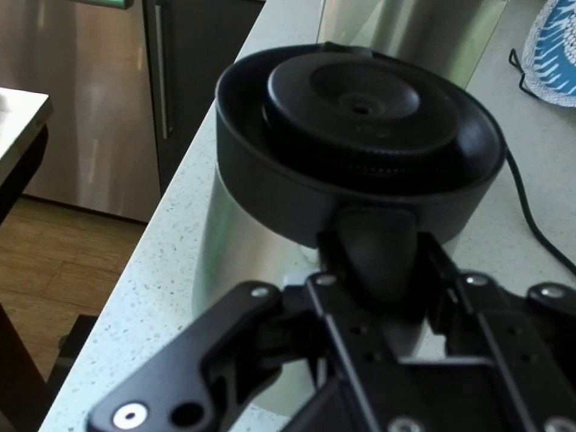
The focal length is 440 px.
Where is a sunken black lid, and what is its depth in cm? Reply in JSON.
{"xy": [352, 132], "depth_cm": 15.8}
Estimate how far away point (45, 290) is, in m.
1.286
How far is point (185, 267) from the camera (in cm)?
36.5
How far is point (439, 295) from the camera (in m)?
0.137
